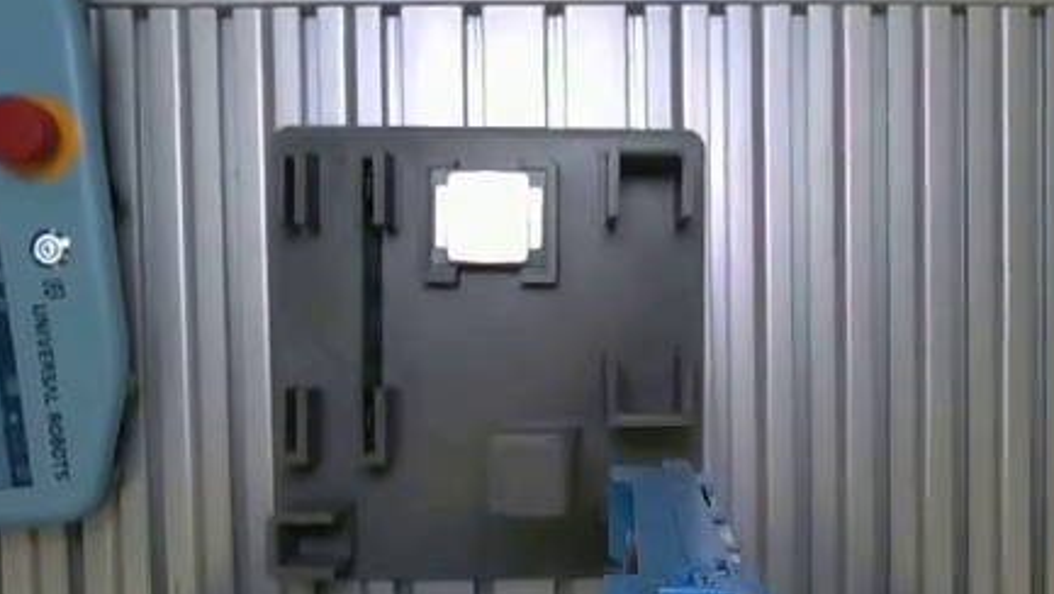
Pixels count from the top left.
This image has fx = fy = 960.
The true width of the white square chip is 5 cm.
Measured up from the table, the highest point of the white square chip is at 2 cm.
